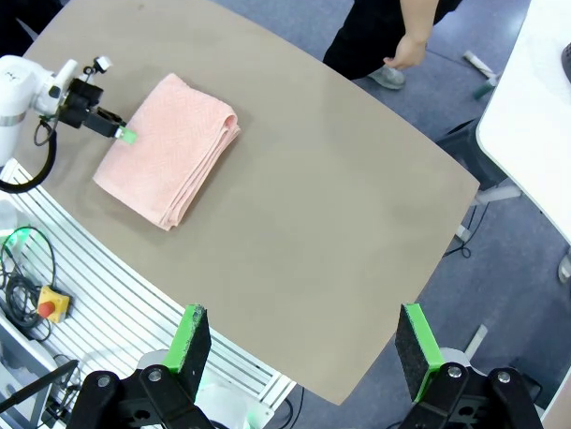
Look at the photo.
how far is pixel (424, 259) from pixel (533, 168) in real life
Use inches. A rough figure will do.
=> 17 in.
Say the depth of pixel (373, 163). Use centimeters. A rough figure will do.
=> 69 cm.
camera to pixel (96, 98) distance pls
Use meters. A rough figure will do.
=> 0.55 m.
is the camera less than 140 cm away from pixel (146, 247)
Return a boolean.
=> True
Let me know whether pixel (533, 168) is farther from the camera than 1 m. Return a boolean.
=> False
